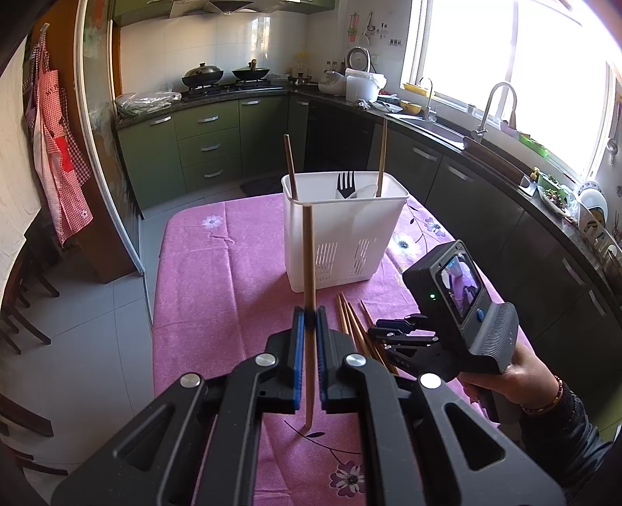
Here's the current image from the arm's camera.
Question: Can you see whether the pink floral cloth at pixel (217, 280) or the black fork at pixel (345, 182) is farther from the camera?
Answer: pink floral cloth

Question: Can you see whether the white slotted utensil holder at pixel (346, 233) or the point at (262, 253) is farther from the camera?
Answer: point at (262, 253)

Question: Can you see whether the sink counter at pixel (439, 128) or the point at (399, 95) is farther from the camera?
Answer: point at (399, 95)

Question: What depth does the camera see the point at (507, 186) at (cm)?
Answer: 60.6

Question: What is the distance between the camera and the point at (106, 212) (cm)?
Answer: 83.3

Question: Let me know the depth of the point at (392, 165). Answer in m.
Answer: 1.061

